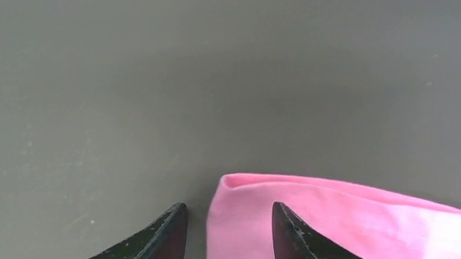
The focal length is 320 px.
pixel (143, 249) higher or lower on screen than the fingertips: lower
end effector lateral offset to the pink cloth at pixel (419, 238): 3.7 in right
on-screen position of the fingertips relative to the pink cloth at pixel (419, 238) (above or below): above
